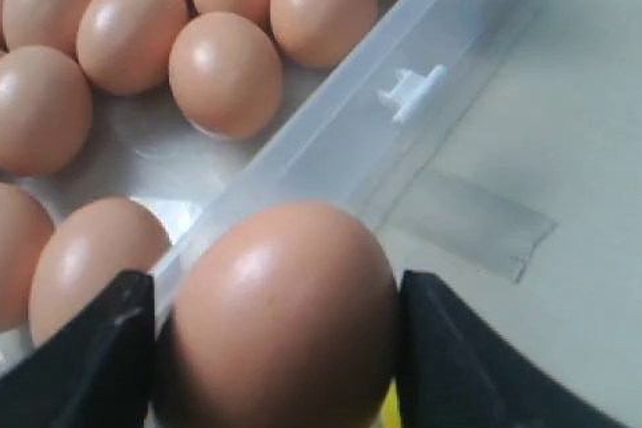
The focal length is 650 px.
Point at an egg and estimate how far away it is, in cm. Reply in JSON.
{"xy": [277, 343], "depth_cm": 10.0}
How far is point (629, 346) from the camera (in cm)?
19.6
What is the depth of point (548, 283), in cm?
21.2
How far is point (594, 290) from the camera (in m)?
0.208
